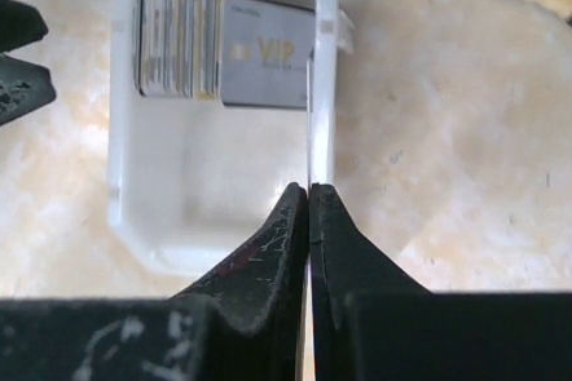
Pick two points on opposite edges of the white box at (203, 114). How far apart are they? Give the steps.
Actual span: about 11.9 cm
Opposite edges: (110, 112), (332, 117)
Span in pixels = sqrt((332 - 110)^2 + (117 - 112)^2) = 222 px
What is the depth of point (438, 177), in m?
0.34
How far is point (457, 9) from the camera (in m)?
0.34
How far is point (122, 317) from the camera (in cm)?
3.3
